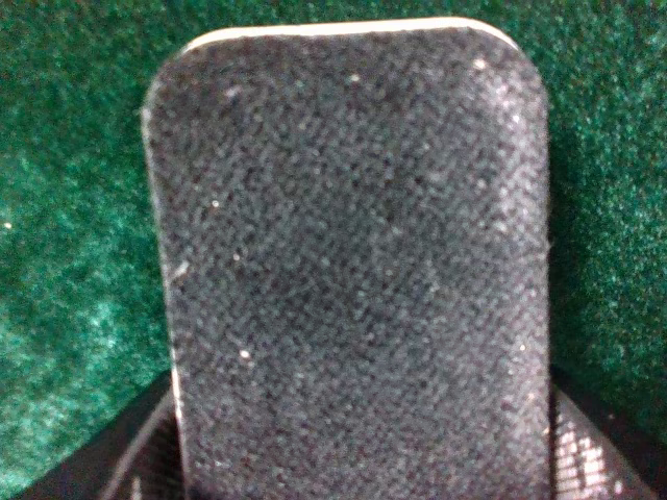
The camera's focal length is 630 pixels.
In this image, the depth of pixel <96, 178> is roughly 5.5 inches.
As far as I can tell, pixel <104, 176> is 5.5 inches from the camera.
Relative to the camera, pixel <18, 85> sits at a depth of 5.3 inches.
In camera coordinates, pixel <608, 147> has a depth of 5.4 inches.
From the lens, pixel <557, 295> is about 5.7 inches away.
